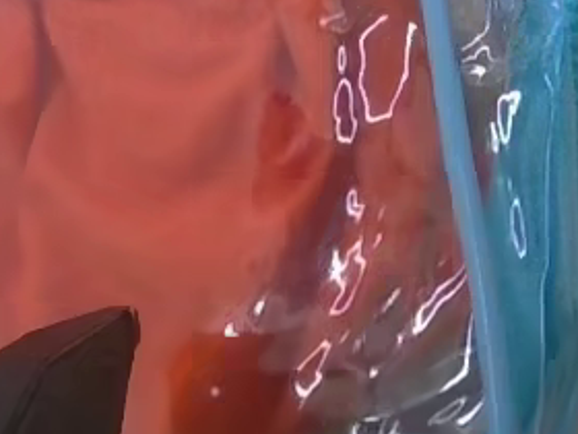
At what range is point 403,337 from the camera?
4.25 inches

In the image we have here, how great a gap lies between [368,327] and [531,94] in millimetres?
37

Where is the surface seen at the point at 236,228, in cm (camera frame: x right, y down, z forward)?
(-0.8, 0.2, 12.1)

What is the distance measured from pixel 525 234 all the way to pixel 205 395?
0.165ft

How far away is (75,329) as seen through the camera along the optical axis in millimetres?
88

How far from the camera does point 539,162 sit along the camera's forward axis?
9.9 cm

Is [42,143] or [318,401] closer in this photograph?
[318,401]

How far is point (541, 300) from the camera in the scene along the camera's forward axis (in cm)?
9.6

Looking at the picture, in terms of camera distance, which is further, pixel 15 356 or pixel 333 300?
pixel 333 300

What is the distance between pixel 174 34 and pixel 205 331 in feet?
0.168

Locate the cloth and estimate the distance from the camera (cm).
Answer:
[36,189], 14.9 cm

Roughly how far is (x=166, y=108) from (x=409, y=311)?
0.175ft

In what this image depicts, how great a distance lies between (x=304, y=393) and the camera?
0.369 ft

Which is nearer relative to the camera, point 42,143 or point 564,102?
point 564,102

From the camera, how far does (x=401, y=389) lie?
0.108m

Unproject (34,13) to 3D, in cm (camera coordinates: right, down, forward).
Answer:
(-4.8, -3.8, 15.9)

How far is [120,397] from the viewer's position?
96mm

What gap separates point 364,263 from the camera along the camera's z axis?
0.112 m
